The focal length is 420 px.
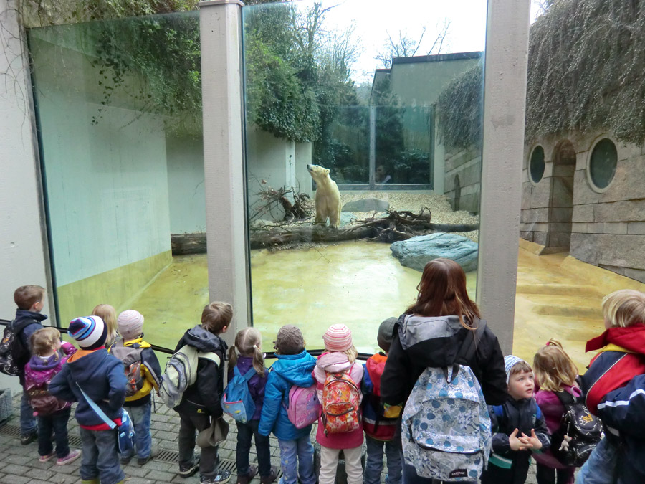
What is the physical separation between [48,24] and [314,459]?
428 cm

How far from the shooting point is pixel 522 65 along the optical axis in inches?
106

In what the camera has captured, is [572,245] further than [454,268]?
Yes

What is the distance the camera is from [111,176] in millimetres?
4094

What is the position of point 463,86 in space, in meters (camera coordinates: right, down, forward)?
(1.07, -1.18, 3.19)

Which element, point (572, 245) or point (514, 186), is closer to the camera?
point (514, 186)

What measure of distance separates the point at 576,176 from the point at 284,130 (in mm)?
4646

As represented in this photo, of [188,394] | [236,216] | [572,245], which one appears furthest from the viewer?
[572,245]

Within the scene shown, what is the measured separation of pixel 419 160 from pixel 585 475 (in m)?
2.44

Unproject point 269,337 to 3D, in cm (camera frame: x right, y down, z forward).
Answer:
(-47, 85, 373)

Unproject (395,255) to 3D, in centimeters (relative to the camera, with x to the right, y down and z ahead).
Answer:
(62, 12, 359)

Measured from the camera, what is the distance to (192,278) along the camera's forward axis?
3885 millimetres

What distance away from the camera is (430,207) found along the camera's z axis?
137 inches

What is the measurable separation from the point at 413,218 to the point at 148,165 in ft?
8.36

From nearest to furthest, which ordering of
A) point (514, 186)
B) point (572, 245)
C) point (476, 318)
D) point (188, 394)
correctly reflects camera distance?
1. point (476, 318)
2. point (188, 394)
3. point (514, 186)
4. point (572, 245)

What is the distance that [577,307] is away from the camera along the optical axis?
4.74 metres

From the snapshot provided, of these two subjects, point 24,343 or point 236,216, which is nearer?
point 24,343

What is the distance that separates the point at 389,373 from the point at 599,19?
532 centimetres

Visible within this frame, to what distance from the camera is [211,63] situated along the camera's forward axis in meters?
3.19

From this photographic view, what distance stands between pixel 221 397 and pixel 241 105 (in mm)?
2242

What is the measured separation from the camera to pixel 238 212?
341cm

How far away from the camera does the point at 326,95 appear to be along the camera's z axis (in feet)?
11.9

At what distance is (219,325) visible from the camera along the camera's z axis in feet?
7.70
